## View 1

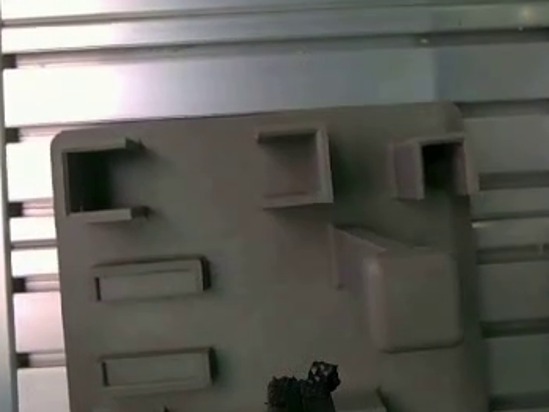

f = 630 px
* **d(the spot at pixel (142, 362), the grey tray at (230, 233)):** 3.1 in.
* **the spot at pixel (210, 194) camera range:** 12.8 in.
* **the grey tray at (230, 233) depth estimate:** 12.8 in.
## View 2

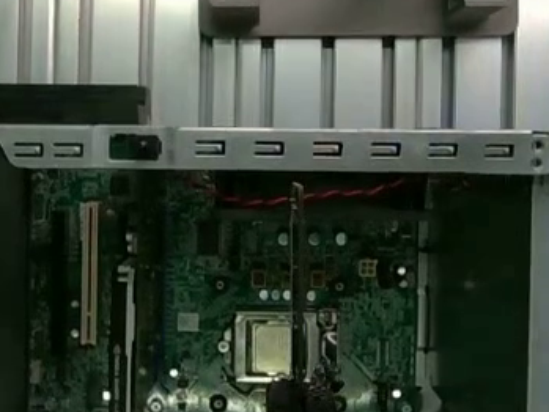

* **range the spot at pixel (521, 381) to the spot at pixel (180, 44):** 10.8 in.
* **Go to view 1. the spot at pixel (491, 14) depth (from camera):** 13.2 in.
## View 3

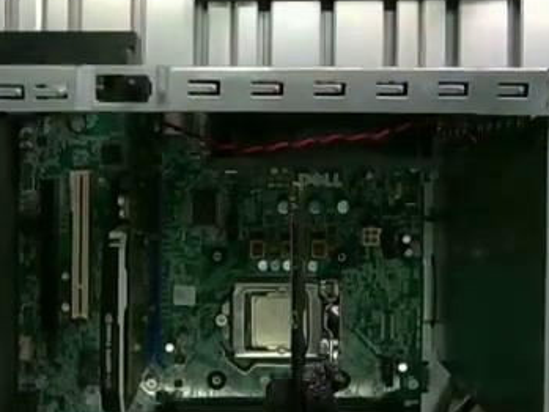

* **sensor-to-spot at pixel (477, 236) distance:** 12.4 in.
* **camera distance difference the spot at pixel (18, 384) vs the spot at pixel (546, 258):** 5.4 in.
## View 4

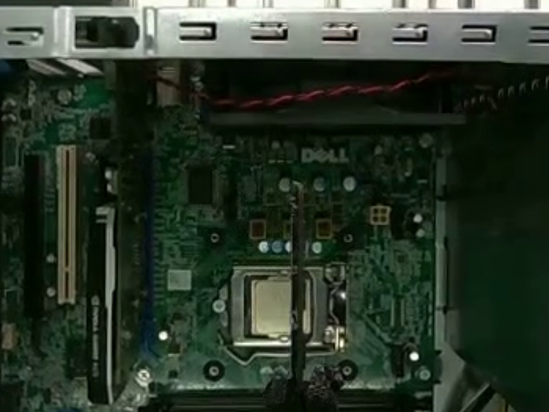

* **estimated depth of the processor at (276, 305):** 13.8 in.
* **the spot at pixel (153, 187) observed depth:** 13.4 in.
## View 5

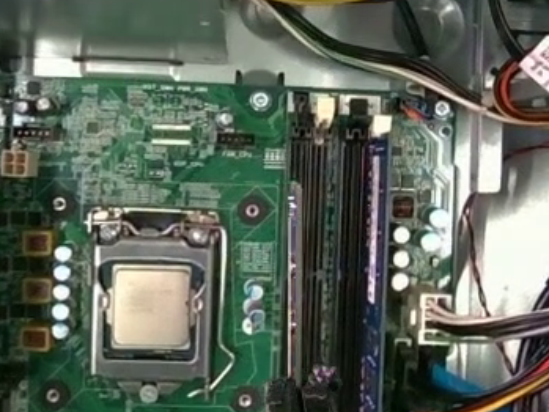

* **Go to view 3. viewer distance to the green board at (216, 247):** 14.9 in.
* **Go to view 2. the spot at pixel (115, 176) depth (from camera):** 15.3 in.
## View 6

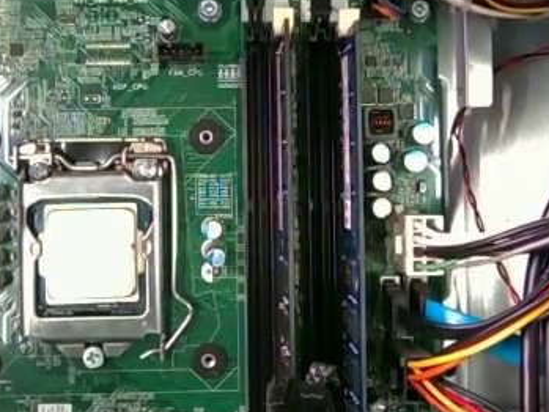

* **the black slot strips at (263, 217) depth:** 8.2 in.
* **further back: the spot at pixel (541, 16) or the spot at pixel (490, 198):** The spot at pixel (490, 198).
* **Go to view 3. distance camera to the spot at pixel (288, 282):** 14.8 in.
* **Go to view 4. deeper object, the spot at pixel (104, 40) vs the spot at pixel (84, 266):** The spot at pixel (84, 266).
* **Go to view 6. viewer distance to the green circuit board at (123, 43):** 8.1 in.
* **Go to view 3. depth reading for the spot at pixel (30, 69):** 8.4 in.
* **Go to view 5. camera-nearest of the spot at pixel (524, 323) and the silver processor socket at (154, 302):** The spot at pixel (524, 323).
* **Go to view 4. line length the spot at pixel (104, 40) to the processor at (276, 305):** 7.9 in.
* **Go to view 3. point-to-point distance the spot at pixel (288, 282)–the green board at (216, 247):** 1.9 in.
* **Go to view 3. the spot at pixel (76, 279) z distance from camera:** 14.2 in.
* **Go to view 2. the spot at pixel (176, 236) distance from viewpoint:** 15.5 in.
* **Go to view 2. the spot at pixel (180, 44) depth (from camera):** 15.7 in.
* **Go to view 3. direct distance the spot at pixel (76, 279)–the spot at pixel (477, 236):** 8.7 in.
